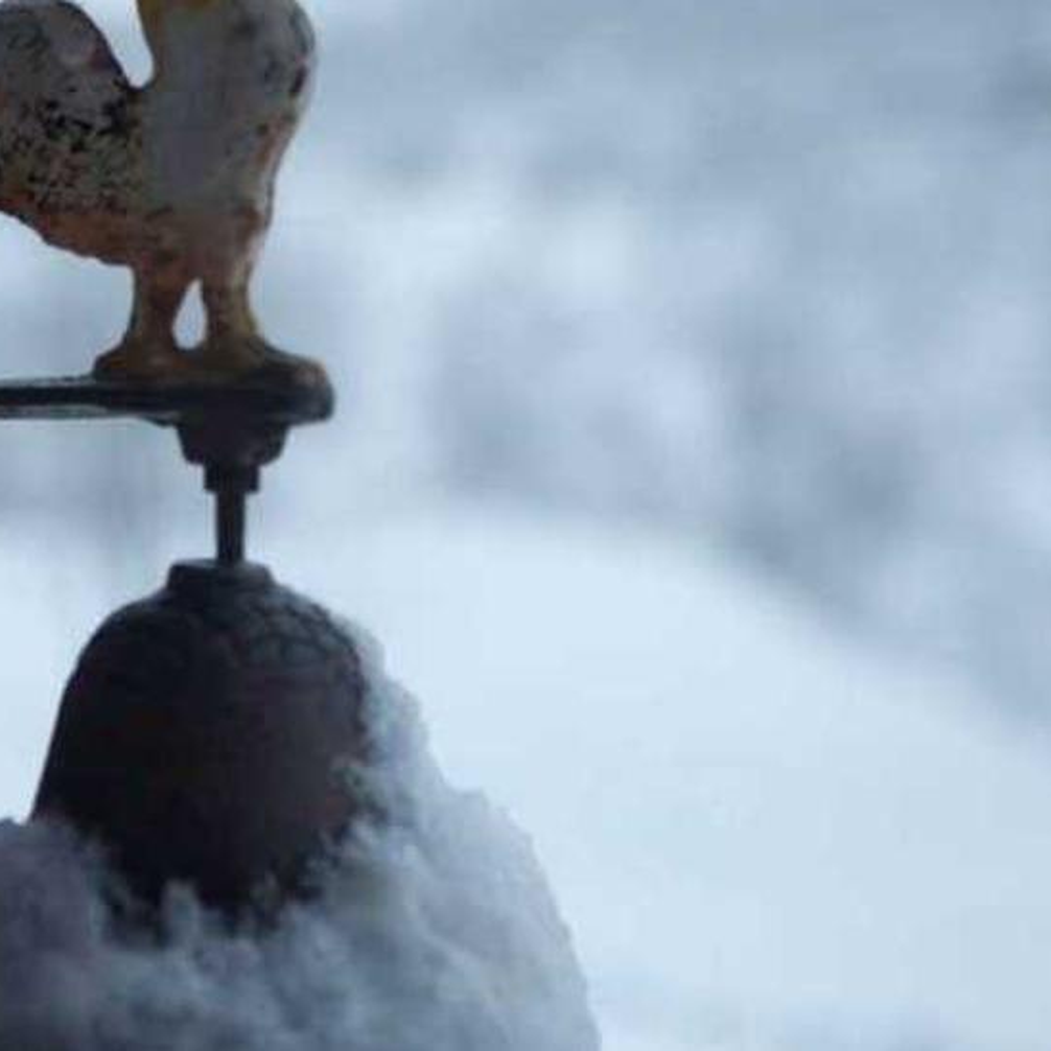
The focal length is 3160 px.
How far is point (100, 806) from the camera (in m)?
0.69
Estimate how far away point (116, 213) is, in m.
0.70
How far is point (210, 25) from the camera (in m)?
0.69
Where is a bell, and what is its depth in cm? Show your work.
Location: (211, 737)
Edges: (156, 900), (263, 568)
Size in pixels = sqrt((263 - 156)^2 + (900 - 568)^2) = 349 px
True size: about 7.5 cm
Depth = focal length * true size / size in pixels = 3160 * 7.5 / 349 = 67.9 cm
